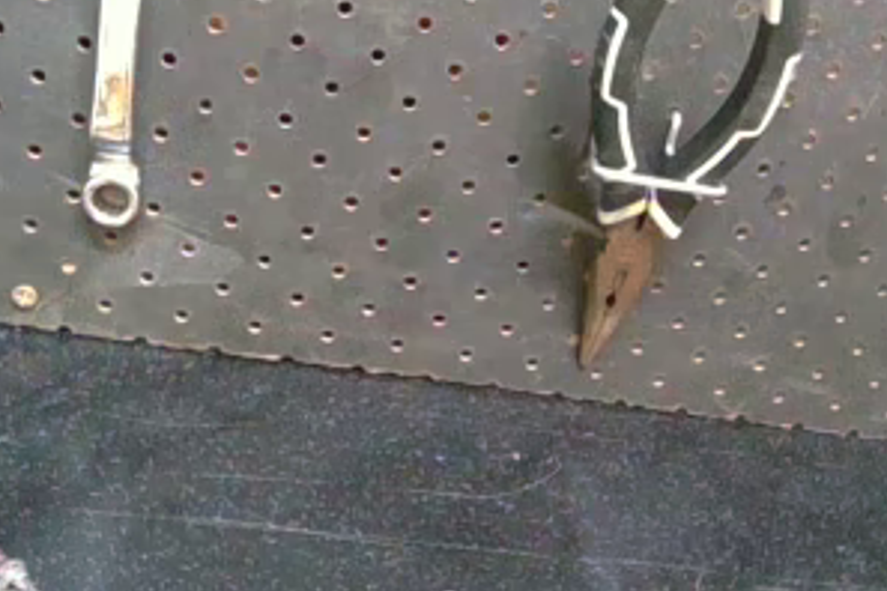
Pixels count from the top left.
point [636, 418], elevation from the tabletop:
0 cm
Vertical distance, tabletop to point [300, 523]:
0 cm
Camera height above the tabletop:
23 cm
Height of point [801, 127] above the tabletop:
13 cm
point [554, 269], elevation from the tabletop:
5 cm
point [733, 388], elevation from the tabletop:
2 cm
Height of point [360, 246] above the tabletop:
5 cm
